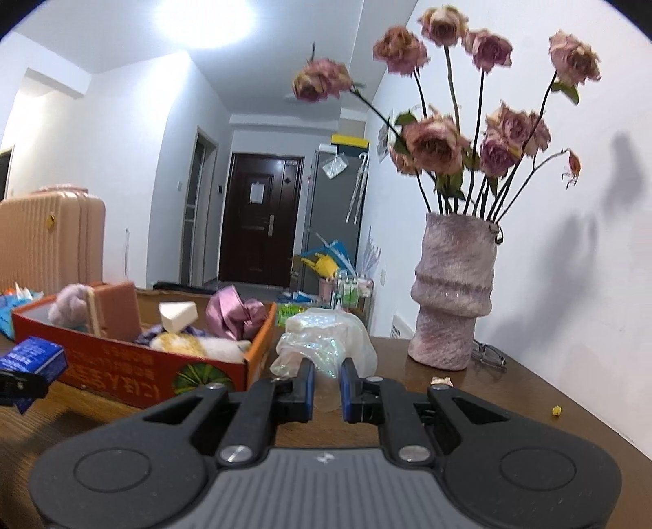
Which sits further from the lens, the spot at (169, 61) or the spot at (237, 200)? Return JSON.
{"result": "spot at (237, 200)"}
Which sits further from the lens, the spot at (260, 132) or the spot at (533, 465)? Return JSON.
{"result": "spot at (260, 132)"}
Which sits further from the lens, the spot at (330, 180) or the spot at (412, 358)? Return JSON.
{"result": "spot at (330, 180)"}
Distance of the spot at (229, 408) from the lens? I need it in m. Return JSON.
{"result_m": 0.08}
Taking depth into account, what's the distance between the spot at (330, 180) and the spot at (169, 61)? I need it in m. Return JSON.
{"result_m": 2.18}
